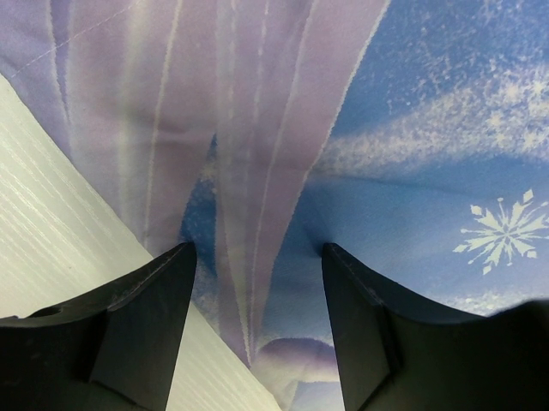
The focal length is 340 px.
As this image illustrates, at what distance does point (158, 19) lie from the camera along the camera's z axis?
0.11m

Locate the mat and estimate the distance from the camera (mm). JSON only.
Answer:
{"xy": [412, 128], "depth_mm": 129}

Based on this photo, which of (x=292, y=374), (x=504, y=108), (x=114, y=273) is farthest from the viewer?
(x=292, y=374)

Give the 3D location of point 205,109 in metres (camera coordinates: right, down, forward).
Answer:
(-0.023, -0.036, 0.119)

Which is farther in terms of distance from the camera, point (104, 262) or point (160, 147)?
point (104, 262)

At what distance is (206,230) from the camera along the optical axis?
0.458 ft

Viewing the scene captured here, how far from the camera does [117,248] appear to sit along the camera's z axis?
14.4 centimetres

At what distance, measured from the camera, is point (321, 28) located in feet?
0.37

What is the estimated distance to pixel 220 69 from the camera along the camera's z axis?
0.12 m

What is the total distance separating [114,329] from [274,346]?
0.355 ft

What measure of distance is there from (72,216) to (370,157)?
4.83 inches

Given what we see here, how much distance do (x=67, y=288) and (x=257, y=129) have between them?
11.3cm

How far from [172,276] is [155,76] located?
0.226 feet

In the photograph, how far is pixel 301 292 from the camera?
0.510 ft

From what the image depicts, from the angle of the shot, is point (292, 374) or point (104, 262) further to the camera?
point (292, 374)

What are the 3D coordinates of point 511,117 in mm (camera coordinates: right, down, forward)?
(94, -36, 129)

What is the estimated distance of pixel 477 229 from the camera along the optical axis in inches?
5.84

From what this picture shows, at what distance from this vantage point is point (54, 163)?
0.13 m
